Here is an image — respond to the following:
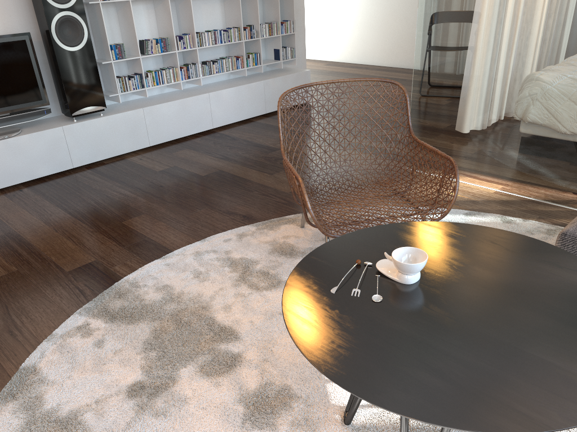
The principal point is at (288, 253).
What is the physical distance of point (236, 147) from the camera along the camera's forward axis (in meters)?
3.97

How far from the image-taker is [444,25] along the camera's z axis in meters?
2.82

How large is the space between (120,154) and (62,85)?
667 millimetres

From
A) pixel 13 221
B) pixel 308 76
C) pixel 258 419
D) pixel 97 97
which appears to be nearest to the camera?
pixel 258 419

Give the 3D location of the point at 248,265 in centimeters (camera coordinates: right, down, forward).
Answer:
(-19, 6, 233)

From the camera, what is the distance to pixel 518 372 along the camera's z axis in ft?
3.26

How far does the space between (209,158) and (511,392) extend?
10.3 feet

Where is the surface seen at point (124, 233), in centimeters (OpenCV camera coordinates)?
(-89, -11, 270)

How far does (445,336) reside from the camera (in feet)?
3.60

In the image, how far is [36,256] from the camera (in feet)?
8.26

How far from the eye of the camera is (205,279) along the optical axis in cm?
223

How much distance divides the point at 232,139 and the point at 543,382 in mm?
3540

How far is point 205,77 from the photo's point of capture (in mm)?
4601

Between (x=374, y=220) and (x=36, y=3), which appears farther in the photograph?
(x=36, y=3)

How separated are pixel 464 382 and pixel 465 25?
94.5 inches

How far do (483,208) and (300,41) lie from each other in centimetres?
337

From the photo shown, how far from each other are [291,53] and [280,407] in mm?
4232

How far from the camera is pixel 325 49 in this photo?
24.7 feet

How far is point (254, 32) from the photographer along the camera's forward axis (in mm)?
4585

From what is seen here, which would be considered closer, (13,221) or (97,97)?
(13,221)

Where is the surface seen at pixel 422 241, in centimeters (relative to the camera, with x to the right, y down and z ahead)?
(40, -4, 148)

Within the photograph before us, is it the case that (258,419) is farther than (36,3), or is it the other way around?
(36,3)

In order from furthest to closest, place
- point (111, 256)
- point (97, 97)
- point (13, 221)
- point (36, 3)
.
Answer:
point (97, 97) > point (36, 3) > point (13, 221) > point (111, 256)
